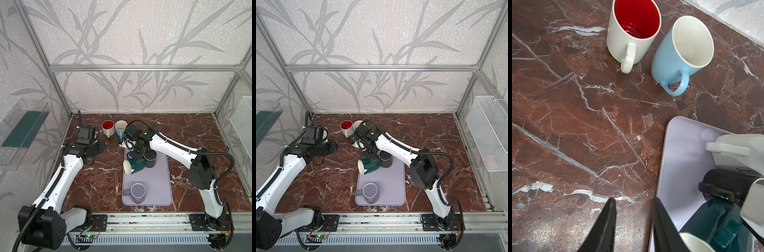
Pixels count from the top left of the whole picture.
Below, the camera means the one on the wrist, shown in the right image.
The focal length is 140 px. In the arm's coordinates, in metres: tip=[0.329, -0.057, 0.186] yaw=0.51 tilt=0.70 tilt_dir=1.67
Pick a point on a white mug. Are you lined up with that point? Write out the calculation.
White mug: pixel (749, 157)
Going straight down, the gripper lands at: (601, 171)
Error right in the image ≈ 0.256 m
Error up in the image ≈ 0.023 m
Image right, in the arm's axes = (cos(yaw), sin(yaw)) = (cos(0.51), sin(0.51)) = (0.873, 0.488)
Image up, in the arm's axes = (-sin(yaw), cos(yaw)) = (-0.488, 0.873)
Move = error right · image right + error up · image up = 0.256 · (0.873, 0.488) + 0.023 · (-0.488, 0.873) = (0.212, 0.145) m
New position = tip + move = (0.329, -0.057) + (0.212, 0.145) = (0.541, 0.088) m
Distance to move = √(0.212² + 0.145²) = 0.257 m
Lined up (within 0.02 m)? 0.257 ≥ 0.02, so no
